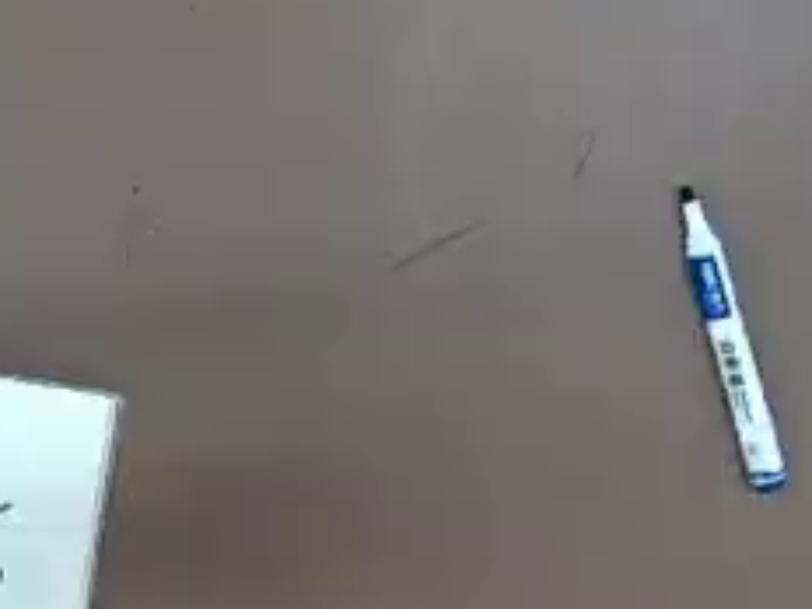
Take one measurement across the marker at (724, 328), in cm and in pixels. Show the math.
Physical size ~ 13.8 cm
Edges: (683, 187), (773, 493)
Size in the image = sqrt((773 - 683)**2 + (493 - 187)**2) = 319 px
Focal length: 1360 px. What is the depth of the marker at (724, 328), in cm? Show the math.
Distance = focal length * physical size / size in the image = 1360 * 13.8 / 319 = 58.8 cm
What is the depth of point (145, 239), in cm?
58.6
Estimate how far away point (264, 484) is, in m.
0.598
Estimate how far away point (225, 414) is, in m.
0.595
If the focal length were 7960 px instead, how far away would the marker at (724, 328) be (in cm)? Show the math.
Distance = focal length * physical size / size in the image = 7960 * 13.8 / 319 = 344.4 cm
